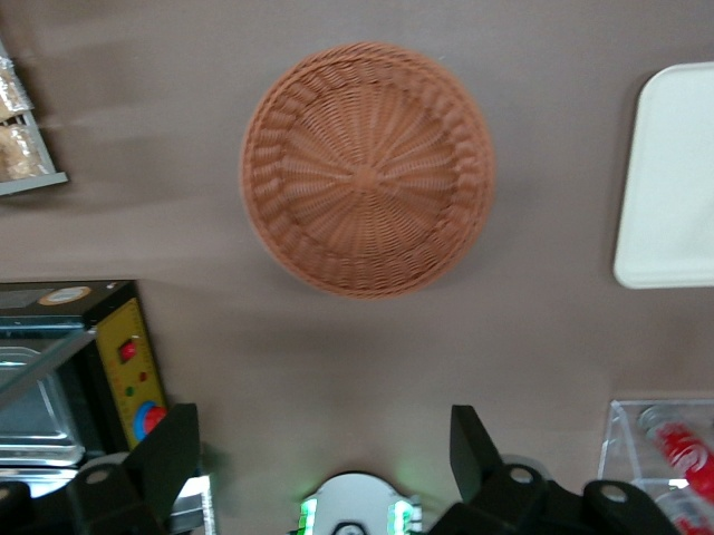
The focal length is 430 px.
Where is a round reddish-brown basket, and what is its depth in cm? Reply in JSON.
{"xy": [368, 181], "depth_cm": 54.0}
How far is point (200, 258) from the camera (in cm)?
61.3
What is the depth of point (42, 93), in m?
0.547
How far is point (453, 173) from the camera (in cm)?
52.5
